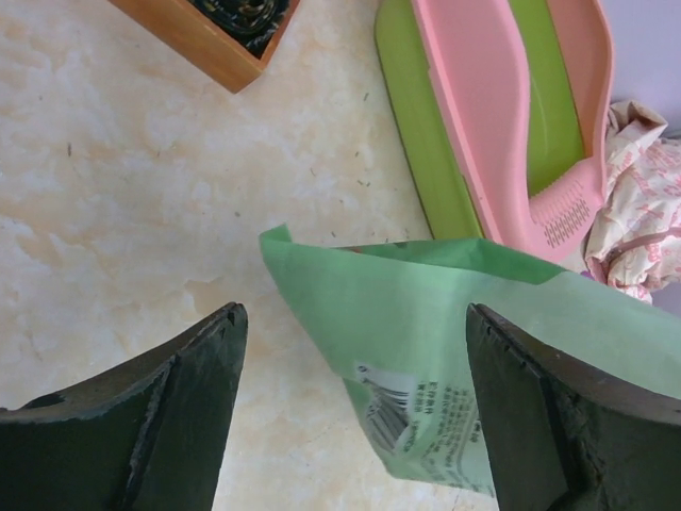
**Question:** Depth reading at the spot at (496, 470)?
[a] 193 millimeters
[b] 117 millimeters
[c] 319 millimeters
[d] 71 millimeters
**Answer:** [b]

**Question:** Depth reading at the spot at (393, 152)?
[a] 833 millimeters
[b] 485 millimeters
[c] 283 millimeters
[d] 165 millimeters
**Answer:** [b]

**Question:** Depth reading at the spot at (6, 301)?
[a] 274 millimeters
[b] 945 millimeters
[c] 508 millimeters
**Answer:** [a]

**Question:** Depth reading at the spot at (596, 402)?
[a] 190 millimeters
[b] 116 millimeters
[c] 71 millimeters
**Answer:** [c]

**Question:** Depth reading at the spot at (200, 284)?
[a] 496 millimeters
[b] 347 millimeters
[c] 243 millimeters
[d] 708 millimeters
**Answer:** [b]

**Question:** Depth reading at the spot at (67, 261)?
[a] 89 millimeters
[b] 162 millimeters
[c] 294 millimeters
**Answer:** [c]

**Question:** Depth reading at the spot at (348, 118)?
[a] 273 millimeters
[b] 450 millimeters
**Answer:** [b]

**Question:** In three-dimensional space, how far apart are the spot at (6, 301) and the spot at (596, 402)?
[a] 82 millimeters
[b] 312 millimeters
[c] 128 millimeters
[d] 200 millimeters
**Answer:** [b]

